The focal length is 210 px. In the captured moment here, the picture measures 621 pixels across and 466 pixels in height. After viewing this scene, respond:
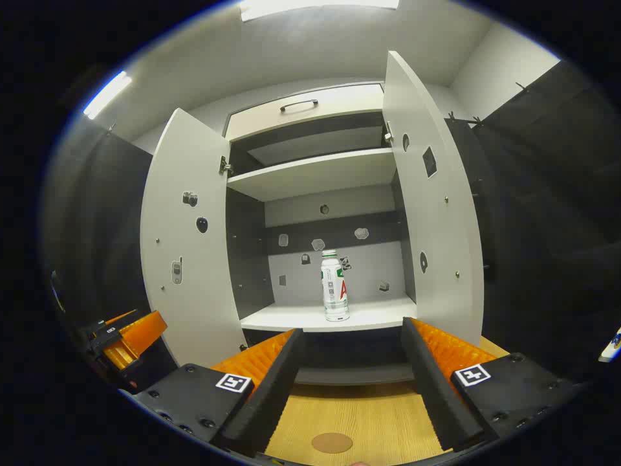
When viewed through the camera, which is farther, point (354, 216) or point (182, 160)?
point (354, 216)

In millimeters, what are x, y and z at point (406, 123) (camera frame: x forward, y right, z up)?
(295, 164, 229)

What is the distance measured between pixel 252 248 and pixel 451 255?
2.029ft

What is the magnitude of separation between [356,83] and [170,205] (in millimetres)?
666

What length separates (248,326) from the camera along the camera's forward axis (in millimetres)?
528

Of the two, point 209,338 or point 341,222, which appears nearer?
point 209,338

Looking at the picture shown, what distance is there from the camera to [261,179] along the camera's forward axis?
0.586 m

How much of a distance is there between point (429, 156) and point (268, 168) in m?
0.428

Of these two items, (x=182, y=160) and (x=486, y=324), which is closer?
(x=182, y=160)

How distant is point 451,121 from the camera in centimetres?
87.6

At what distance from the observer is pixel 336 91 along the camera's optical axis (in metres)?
0.503

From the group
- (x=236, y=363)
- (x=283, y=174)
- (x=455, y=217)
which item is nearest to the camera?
(x=236, y=363)

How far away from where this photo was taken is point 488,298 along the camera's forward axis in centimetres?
72.3

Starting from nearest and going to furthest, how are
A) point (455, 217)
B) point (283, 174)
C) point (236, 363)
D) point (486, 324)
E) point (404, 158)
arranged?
point (236, 363), point (455, 217), point (404, 158), point (283, 174), point (486, 324)

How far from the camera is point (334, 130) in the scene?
0.587 meters

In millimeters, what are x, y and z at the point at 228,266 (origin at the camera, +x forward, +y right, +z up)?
(546, -237, -104)

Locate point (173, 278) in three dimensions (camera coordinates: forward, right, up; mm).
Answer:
(346, -289, -101)

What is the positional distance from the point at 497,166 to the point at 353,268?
1.029m

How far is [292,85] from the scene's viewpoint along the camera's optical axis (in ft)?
4.627

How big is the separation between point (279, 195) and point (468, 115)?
2.009 metres

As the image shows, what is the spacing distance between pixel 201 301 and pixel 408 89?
63.1 cm

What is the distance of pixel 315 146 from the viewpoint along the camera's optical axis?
69.4 cm

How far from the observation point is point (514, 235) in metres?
0.659
